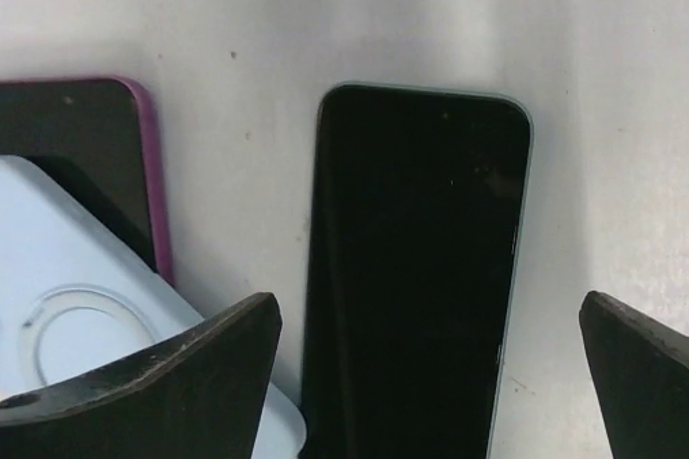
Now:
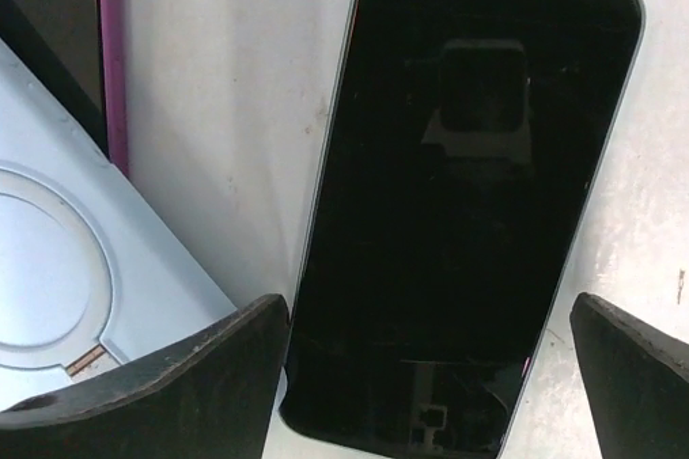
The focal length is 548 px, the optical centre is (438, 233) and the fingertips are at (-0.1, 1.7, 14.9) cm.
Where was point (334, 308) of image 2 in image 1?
[332, 372]
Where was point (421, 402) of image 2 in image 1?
[410, 446]
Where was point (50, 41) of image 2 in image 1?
[114, 199]
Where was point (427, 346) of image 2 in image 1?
[408, 397]
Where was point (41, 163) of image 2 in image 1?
[105, 281]
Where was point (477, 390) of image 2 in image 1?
[454, 432]
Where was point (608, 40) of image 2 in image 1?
[507, 142]
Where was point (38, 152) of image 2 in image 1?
[103, 274]
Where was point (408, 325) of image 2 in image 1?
[391, 380]
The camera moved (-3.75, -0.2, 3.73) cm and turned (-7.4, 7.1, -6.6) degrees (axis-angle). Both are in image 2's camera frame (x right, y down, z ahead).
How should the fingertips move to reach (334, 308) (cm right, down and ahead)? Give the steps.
Same point in image 1: (332, 372)
Lens distortion: small
Without the rotation = (332, 372) rotated by (7.4, -7.1, 6.6) degrees = (251, 285)
Disparity in x = 251 − 334 = -83 px
Pixels from centre = 251 − 438 = -187 px
Depth = (focal length × move right − pixels from centre × move ahead) / disparity = (548 × (-3.75) − (-187) × 3.73) / (-83) = (-2055 − (-697.51)) / (-83) = -1357.49 / (-83) = 16.4 cm
Right of the camera = (x − centre x) × depth / focal length = (334 − 438) × 16.4 / 548 = -3.1 cm
Down from the camera = (y − centre y) × depth / focal length = (308 − 233) × 16.4 / 548 = 2.2 cm
Offset = (right, down, depth) − fingertips = (-3.1, 2.2, 16.4) − (-0.1, 1.7, 14.9) = (-3.0, 0.5, 1.5) cm
Is that point where the fingertips would close? maybe
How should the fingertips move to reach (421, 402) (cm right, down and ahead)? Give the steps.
Same point in image 1: (410, 446)
Lens distortion: small
Without the rotation = (410, 446) rotated by (7.4, -7.1, 6.6) degrees = (324, 363)
Disparity in x = 324 − 421 = -97 px
Pixels from centre = 324 − 438 = -114 px
Depth = (focal length × move right − pixels from centre × move ahead) / disparity = (548 × (-3.75) − (-114) × 3.73) / (-97) = (-2055 − (-425.22)) / (-97) = -1629.78 / (-97) = 16.8 cm
Right of the camera = (x − centre x) × depth / focal length = (421 − 438) × 16.8 / 548 = -0.5 cm
Down from the camera = (y − centre y) × depth / focal length = (402 − 233) × 16.8 / 548 = 5.2 cm
Offset = (right, down, depth) − fingertips = (-0.5, 5.2, 16.8) − (-0.1, 1.7, 14.9) = (-0.4, 3.5, 1.9) cm
Is that point where the fingertips would close? no
